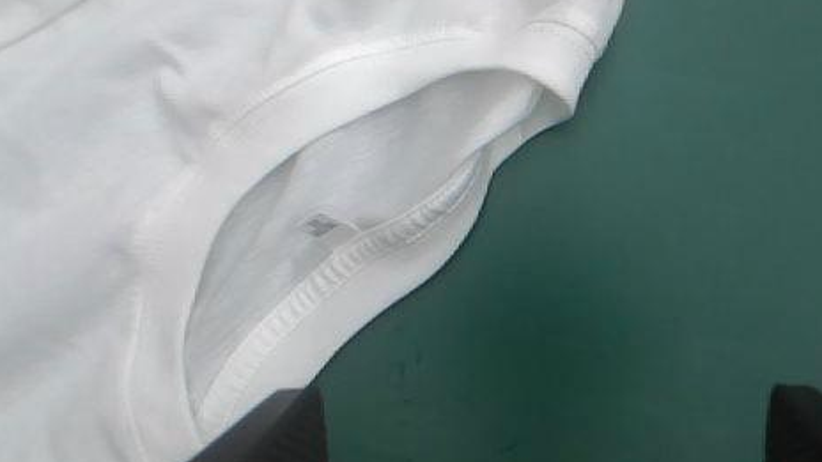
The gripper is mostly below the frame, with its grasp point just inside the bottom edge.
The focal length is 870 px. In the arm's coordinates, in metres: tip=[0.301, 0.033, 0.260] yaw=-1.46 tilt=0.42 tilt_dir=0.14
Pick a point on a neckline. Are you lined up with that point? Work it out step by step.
Neckline: at (346, 216)
Spot straight below the gripper: (535, 340)
Offset right in the picture ≈ -0.066 m
Offset up in the picture ≈ 0.042 m
Picture right, in the arm's axes = (cos(yaw), sin(yaw)) = (cos(-1.46), sin(-1.46)) = (0.111, -0.994)
Picture up, in the arm's axes = (-sin(yaw), cos(yaw)) = (0.994, 0.111)
Move = offset right · picture right + offset up · picture up = -0.066 · (0.111, -0.994) + 0.042 · (0.994, 0.111) = (0.034, 0.070) m
New position = tip + move = (0.301, 0.033) + (0.034, 0.070) = (0.335, 0.103) m
Length of the move = √(0.034² + 0.070²) = 0.078 m
Lined up (within 0.02 m)? 0.078 ≥ 0.02, so no
